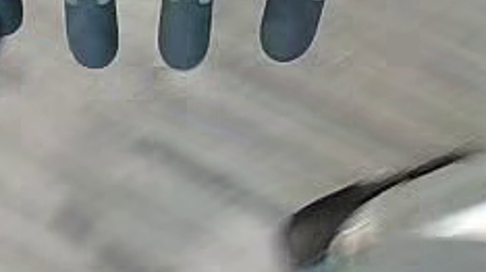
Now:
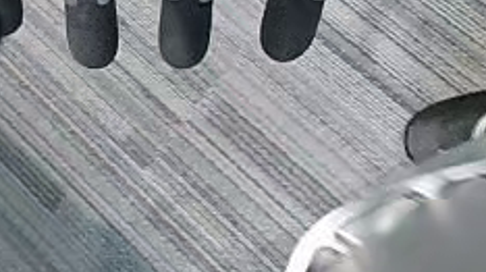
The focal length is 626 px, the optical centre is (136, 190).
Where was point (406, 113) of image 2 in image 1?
[279, 223]
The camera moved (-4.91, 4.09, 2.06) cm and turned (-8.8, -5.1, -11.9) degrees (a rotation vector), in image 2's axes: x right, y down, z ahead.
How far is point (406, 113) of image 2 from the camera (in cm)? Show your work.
Same point in image 1: (279, 223)
Lens distortion: small
With the camera's turn undone = (279, 223) rotated by (8.8, 5.1, 11.9) degrees = (339, 162)
Shift in x = 339 − 406 = -67 px
Pixels from centre = 339 − 136 = 203 px
Depth = (focal length × move right − pixels from centre × move ahead) / shift = (626 × (-4.91) − 203 × 2.06) / (-67) = (-3073.66 − 418.18) / (-67) = -3491.84 / (-67) = 52.1 cm
